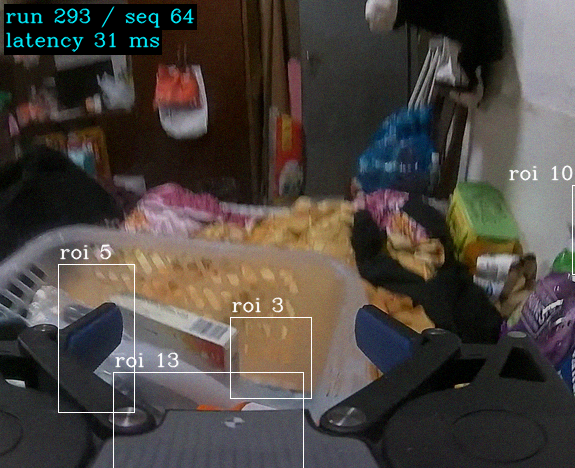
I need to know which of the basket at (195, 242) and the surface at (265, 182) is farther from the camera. The surface at (265, 182) is further.
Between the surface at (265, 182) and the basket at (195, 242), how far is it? About 2.28 meters, straight-line.
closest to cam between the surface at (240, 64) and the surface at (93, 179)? Looks like the surface at (93, 179).
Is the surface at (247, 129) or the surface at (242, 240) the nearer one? The surface at (242, 240) is the nearer one.
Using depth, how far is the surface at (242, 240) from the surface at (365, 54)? They're about 1.80 meters apart.
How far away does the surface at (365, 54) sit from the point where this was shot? 2.28 meters.
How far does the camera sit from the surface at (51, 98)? The surface at (51, 98) sits about 2.48 meters away.
